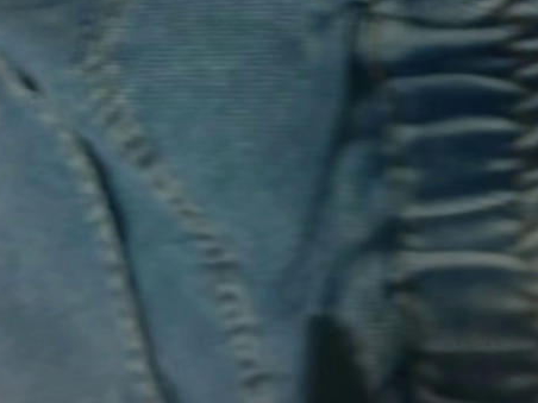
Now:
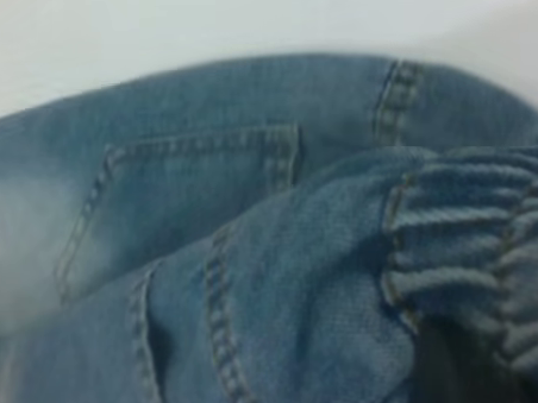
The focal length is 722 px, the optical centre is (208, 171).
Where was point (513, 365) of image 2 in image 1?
on the gripper
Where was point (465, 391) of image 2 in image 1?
on the gripper
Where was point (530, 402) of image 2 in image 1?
on the gripper
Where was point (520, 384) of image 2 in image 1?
on the gripper
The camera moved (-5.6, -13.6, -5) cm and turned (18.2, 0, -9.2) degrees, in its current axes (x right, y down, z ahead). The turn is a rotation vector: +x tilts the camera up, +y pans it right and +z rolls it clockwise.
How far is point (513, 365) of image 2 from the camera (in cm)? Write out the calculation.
Match in image 1: it moves with the camera, so can't triangulate
Depth by eye ≈ 10.6 cm
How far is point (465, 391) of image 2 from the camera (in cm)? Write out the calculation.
Match in image 1: it moves with the camera, so can't triangulate
Depth by eye ≈ 9.9 cm
